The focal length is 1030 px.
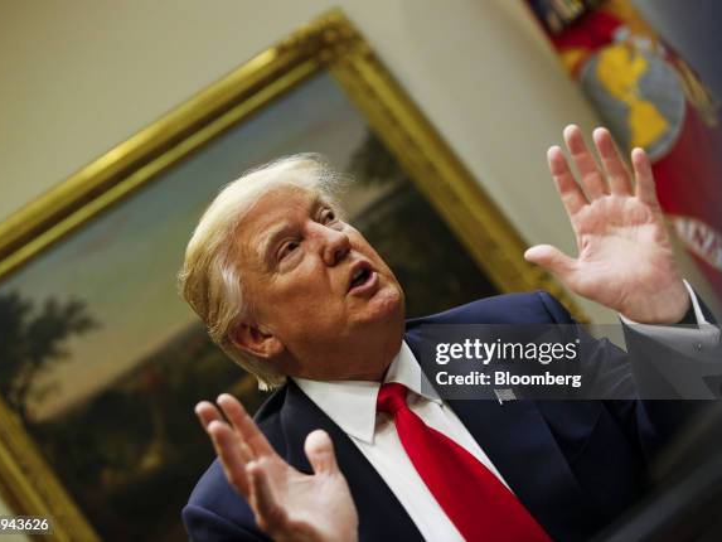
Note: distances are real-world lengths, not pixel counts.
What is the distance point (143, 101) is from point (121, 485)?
3.09 ft

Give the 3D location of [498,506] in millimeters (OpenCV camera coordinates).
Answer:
(202, 345, 1514)

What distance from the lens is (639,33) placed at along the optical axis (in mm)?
3025

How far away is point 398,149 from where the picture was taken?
2857 mm

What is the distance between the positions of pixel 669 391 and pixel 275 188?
0.67 meters

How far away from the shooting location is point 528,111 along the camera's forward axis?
2.96 meters

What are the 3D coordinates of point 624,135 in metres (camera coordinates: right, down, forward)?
(0.77, -0.40, 3.01)

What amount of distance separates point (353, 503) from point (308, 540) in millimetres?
103

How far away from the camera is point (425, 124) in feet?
9.34

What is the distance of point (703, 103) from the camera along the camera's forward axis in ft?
8.56

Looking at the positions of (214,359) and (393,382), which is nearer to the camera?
(393,382)

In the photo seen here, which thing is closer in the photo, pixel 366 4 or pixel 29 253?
pixel 29 253

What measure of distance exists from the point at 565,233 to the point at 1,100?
1.43m

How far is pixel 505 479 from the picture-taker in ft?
5.09

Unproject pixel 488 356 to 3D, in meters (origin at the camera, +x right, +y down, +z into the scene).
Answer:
(0.20, 0.13, 1.61)

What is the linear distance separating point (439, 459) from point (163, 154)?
1306 mm

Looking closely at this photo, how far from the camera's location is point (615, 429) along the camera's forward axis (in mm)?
1605

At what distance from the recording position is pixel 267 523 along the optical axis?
1270mm

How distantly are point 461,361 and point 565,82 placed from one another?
1.70m

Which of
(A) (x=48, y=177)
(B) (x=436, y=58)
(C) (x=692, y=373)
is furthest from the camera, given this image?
(B) (x=436, y=58)

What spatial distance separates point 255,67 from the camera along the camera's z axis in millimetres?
2746

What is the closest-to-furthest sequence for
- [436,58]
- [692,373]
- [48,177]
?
[692,373], [48,177], [436,58]

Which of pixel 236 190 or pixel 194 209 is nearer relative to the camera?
pixel 236 190
